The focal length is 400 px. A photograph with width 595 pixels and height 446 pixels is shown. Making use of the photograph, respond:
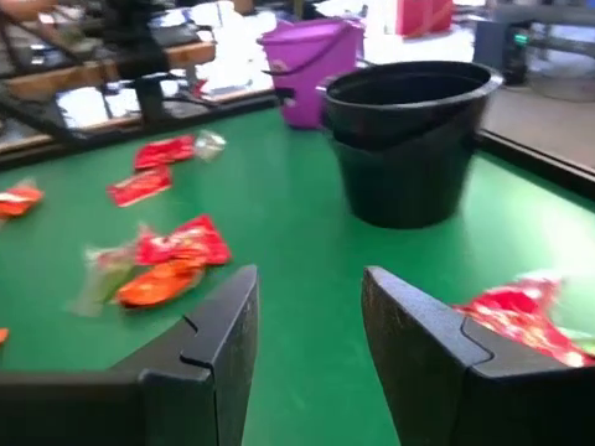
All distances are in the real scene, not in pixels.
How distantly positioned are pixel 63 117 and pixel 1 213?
27.8cm

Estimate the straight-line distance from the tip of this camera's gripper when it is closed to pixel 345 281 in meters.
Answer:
0.210

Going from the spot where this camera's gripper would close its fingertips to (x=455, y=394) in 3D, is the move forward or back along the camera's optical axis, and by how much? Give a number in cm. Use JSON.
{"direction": "back", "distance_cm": 4.6}

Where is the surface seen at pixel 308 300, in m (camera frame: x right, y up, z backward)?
(0.008, -0.058, -0.302)

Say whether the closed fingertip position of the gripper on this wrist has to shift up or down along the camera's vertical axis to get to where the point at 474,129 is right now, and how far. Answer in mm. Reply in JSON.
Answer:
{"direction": "up", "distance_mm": 91}

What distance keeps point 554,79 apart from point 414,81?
354.6 centimetres

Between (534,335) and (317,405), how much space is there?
0.123m

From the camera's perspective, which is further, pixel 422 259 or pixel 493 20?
pixel 493 20

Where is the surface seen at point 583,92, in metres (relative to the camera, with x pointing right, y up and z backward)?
(2.054, 0.941, -2.950)

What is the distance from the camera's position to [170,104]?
2.452 ft

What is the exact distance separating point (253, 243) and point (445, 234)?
6.71 inches

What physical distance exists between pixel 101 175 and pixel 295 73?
0.314 metres

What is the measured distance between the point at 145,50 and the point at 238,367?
67.0 cm

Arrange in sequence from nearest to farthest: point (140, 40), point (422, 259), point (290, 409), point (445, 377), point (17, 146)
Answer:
point (445, 377) → point (290, 409) → point (422, 259) → point (140, 40) → point (17, 146)

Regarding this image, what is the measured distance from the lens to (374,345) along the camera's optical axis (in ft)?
0.317

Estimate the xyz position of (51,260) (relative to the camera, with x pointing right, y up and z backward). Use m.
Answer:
(-0.247, -0.038, -0.395)

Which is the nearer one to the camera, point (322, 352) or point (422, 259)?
point (322, 352)

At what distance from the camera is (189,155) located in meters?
0.584

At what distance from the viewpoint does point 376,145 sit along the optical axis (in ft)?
1.042

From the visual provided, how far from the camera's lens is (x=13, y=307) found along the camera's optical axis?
13.31 inches

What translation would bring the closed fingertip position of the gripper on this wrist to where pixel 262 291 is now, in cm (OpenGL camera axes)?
(-3.4, -3.5, -20.5)

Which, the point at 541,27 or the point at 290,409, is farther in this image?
the point at 541,27

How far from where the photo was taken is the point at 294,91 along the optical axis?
22.56 inches

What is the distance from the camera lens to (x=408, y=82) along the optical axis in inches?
16.08

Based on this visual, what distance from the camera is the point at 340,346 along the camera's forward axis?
0.264m

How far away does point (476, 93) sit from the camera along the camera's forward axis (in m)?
0.293

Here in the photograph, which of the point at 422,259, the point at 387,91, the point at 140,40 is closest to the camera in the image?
the point at 422,259
